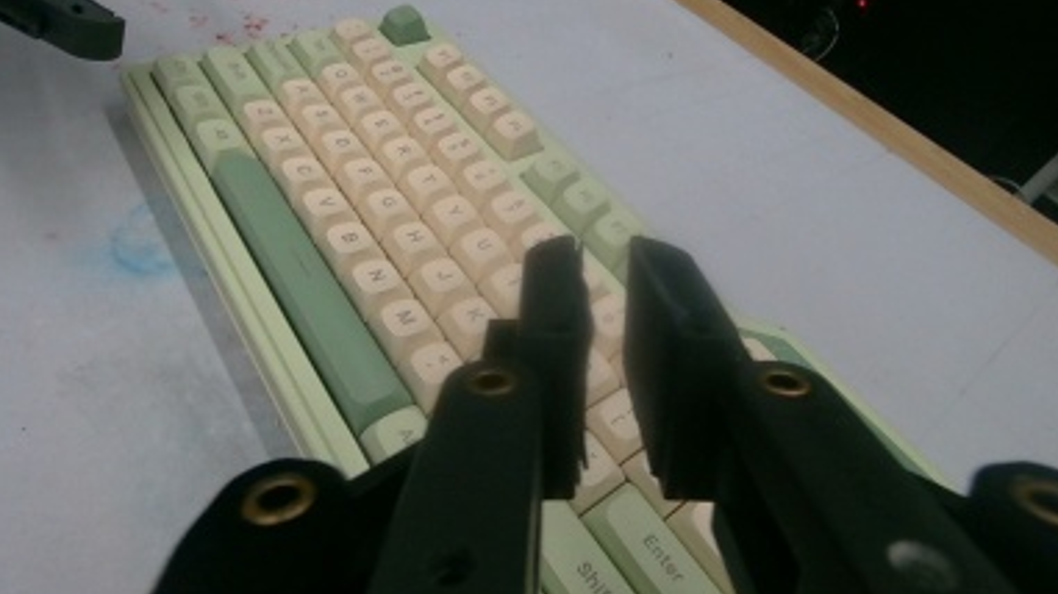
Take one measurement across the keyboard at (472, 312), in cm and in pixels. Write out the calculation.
Real size ≈ 13.6 cm
Opposite edges: (278, 410), (645, 226)
Size in the image = √((645 − 278)² + (410 − 226)²) = 411 px
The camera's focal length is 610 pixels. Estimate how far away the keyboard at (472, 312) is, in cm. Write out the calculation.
Depth = focal length × real size / size in the image = 610 × 13.6 / 411 = 20.2 cm
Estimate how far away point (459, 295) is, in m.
0.196
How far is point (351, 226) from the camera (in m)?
0.204
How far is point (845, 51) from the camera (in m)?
1.755
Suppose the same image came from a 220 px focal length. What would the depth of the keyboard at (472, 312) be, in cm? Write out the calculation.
Depth = focal length × real size / size in the image = 220 × 13.6 / 411 = 7.3 cm
